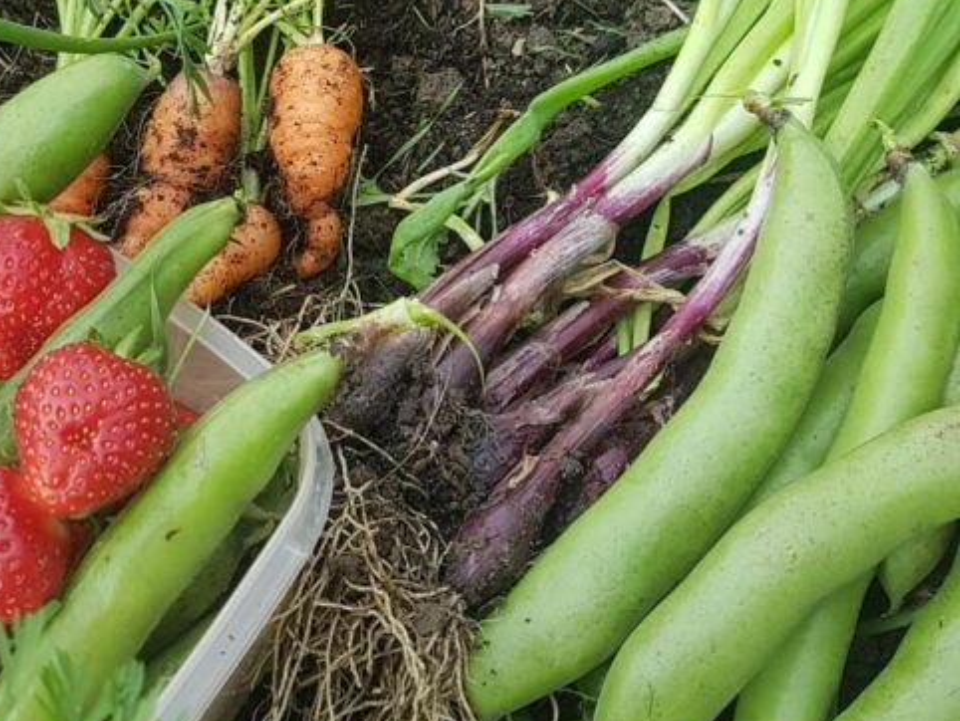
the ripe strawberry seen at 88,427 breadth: 32 millimeters
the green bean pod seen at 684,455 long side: 140 millimeters
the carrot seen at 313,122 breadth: 23 millimeters
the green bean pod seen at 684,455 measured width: 24 millimeters
